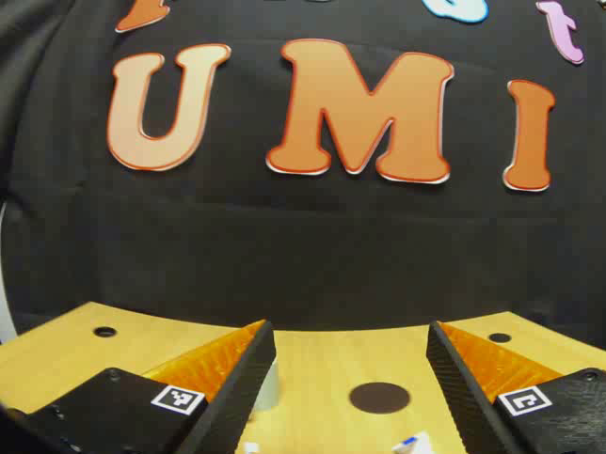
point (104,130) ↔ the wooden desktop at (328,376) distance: 0.84 m
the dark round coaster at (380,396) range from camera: 0.42 m
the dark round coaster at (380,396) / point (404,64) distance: 0.79 m
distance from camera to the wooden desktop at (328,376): 0.50 m
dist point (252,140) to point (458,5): 0.73 m
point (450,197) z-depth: 0.63 m
